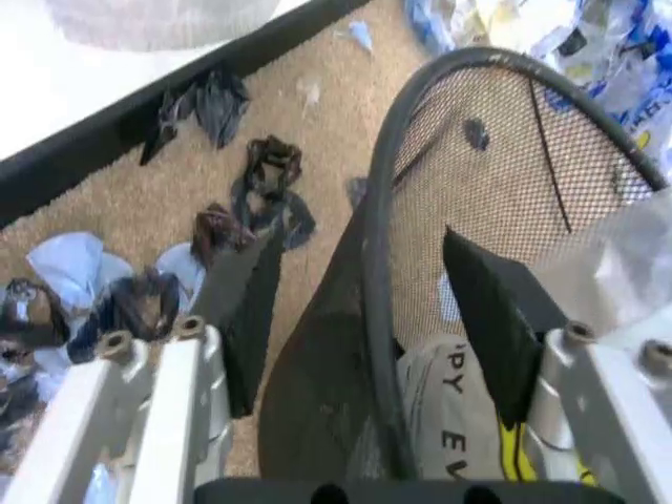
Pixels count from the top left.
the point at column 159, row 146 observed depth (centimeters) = 35.1
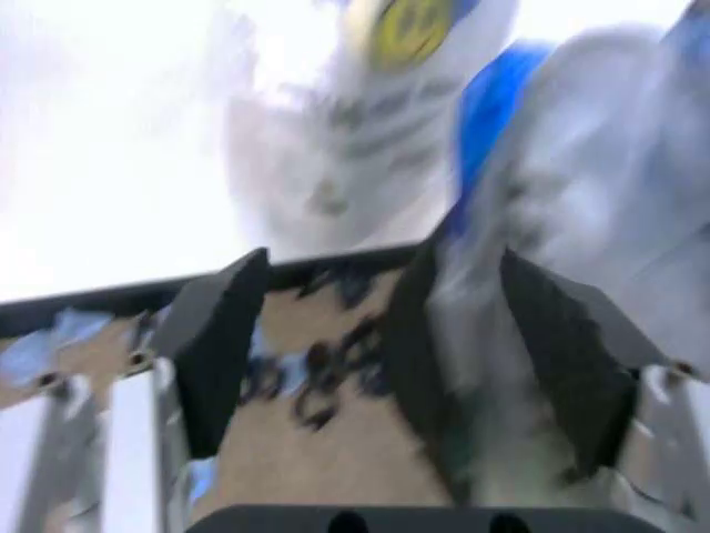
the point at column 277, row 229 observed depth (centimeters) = 39.7
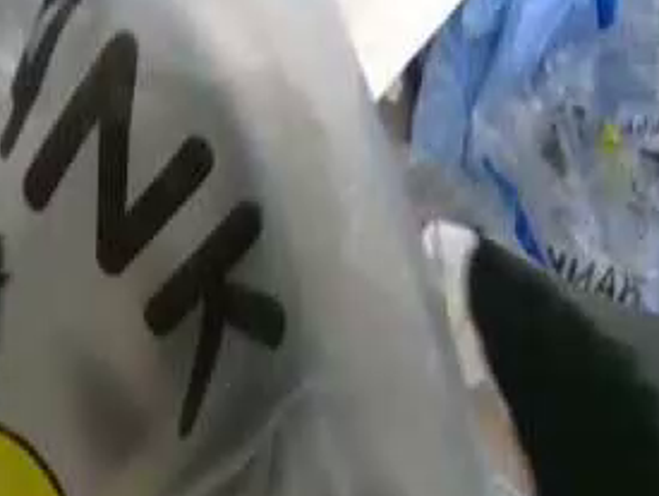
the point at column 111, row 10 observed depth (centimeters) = 12.6
